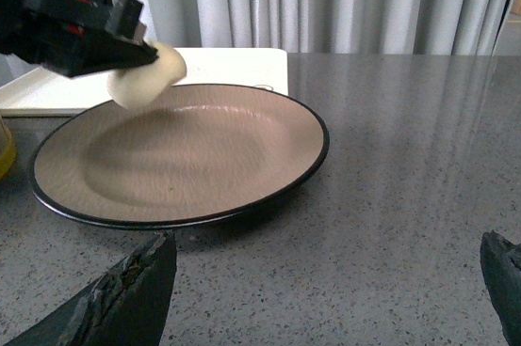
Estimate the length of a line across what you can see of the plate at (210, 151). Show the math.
True size ≈ 21.2 cm
Edges: (31, 186), (325, 127)
Size in pixels = √((325 - 31)² + (186 - 127)²) = 300 px
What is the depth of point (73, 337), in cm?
6.3
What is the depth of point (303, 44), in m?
0.704
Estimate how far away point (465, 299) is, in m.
0.223
